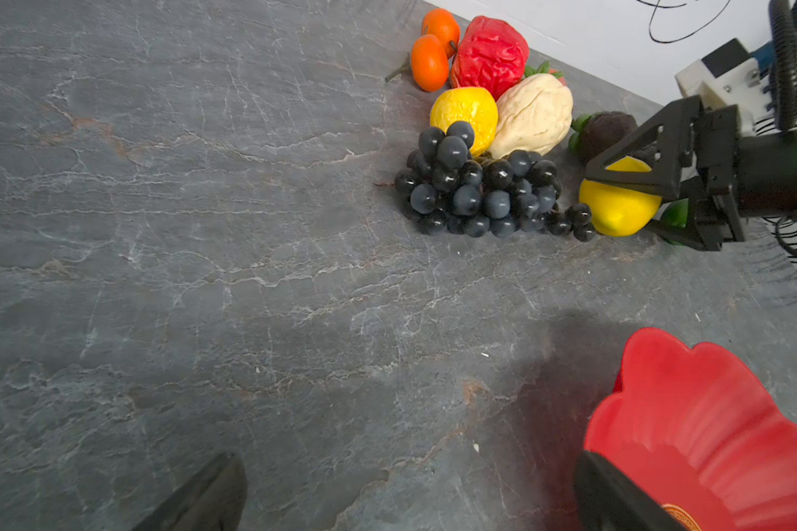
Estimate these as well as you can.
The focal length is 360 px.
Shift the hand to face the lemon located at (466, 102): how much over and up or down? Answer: 4.2 cm to the right; 6.4 cm up
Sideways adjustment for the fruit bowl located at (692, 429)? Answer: 20.7 cm to the right
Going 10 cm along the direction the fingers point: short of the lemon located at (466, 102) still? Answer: yep
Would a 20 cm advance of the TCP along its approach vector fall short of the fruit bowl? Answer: nope
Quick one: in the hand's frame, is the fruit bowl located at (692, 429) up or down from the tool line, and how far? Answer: 13.6 cm down
